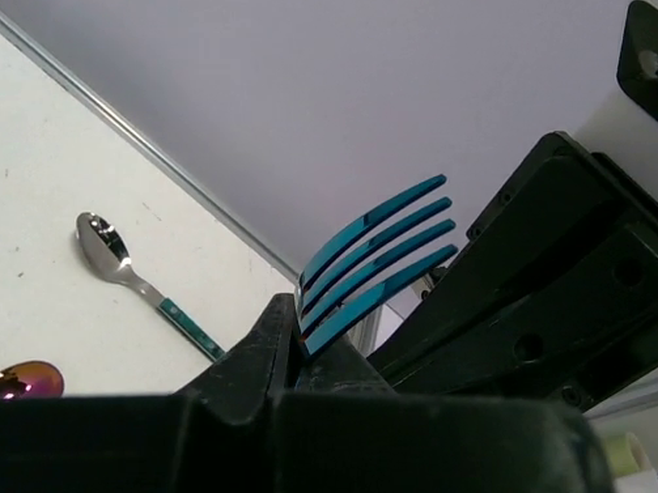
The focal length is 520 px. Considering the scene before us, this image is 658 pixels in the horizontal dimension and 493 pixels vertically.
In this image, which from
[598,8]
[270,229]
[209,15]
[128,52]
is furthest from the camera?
[270,229]

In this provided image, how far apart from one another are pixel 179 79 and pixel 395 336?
1.549 ft

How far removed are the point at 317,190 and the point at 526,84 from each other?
9.75 inches

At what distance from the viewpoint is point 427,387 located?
0.155 m

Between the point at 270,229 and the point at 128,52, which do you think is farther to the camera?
the point at 270,229

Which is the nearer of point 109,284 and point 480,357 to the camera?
point 480,357

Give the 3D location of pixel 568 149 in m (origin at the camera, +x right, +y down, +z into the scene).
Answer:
(0.073, -0.029, 0.156)

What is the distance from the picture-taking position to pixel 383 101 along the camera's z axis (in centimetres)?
52.6

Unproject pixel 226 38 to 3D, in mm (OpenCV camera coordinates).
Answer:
(-102, -208, 514)

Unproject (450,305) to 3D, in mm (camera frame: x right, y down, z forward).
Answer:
(38, 18, 161)

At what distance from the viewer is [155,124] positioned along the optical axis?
1.886ft

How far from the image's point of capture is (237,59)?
0.525m

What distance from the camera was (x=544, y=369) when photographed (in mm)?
160

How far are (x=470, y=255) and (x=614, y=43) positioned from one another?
1.318 ft

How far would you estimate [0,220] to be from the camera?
389 millimetres

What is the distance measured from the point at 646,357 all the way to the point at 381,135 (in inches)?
16.64

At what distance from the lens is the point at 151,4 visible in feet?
1.660

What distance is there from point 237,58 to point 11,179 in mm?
242

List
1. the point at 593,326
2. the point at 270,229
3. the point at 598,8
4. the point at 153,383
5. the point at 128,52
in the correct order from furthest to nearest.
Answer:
the point at 270,229
the point at 128,52
the point at 598,8
the point at 153,383
the point at 593,326

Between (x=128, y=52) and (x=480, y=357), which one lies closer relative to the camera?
(x=480, y=357)

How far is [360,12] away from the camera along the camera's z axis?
1.570 feet

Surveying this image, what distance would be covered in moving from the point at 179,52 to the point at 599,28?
0.400 meters

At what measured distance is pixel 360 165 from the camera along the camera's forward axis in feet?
1.885
